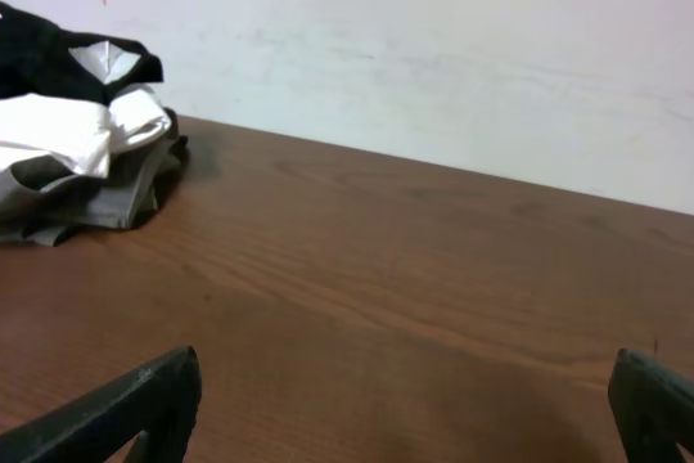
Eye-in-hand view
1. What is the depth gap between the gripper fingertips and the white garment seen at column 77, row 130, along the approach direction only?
12.2 in
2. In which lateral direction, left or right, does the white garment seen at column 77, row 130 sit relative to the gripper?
Left
